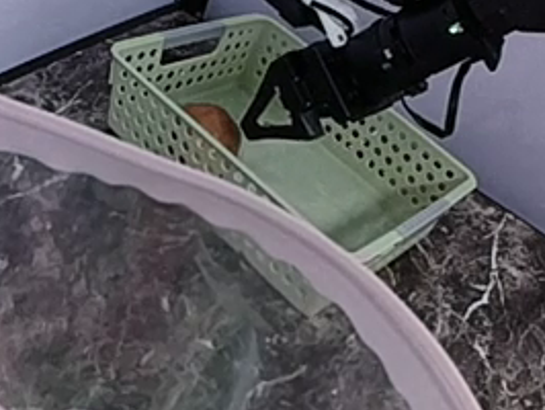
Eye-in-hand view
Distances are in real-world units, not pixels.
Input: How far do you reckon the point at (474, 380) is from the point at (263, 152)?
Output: 0.294 m
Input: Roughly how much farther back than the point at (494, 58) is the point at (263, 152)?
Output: 0.202 m
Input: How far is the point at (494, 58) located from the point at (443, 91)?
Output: 0.341 m
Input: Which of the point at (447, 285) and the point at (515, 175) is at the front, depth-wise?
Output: the point at (447, 285)
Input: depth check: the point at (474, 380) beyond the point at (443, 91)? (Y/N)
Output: N
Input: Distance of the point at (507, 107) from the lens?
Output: 0.792 m
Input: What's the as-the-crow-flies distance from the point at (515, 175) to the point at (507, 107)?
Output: 0.086 m
